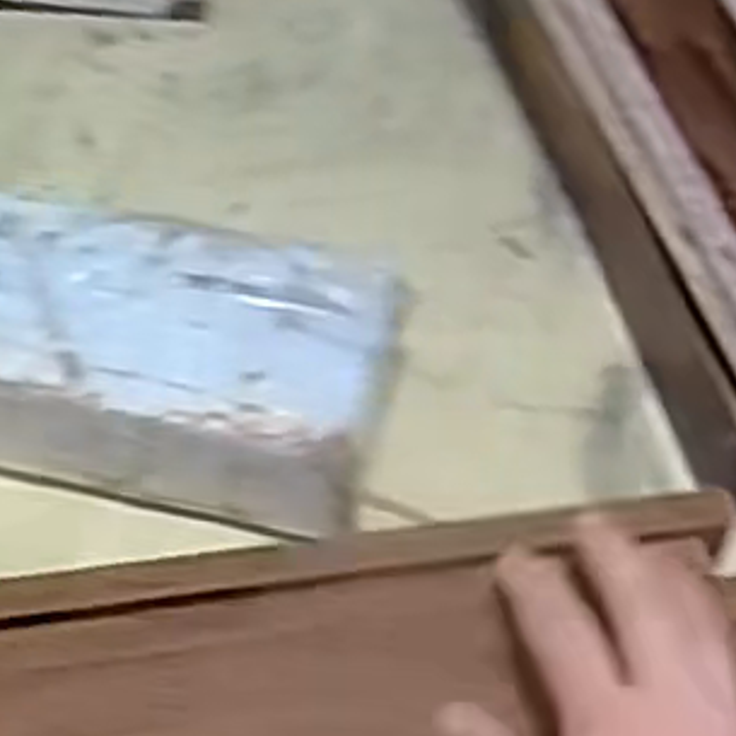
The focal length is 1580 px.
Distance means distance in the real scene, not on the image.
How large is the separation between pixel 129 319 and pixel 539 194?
9.40 inches

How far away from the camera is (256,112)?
2.557 feet

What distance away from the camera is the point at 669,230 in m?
0.631

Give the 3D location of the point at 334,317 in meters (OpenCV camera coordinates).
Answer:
(-0.013, -0.019, 0.613)

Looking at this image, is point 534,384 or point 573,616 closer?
point 573,616

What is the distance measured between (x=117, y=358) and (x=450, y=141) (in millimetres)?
249

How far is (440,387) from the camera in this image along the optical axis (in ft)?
2.210

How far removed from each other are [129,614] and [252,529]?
0.306 feet

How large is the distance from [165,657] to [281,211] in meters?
0.290

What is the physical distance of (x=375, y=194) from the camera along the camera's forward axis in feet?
2.464

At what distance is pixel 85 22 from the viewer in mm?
799

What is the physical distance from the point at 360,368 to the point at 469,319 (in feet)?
0.354

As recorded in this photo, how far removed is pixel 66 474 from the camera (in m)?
0.620

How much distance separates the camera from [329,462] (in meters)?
0.574

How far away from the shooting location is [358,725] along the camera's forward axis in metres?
0.497

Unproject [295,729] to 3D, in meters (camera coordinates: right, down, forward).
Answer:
(-0.023, 0.115, 0.494)

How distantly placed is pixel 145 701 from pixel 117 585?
51mm

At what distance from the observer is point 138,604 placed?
1.722ft

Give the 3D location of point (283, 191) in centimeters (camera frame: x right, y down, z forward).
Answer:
(-4.0, -8.3, 75.0)
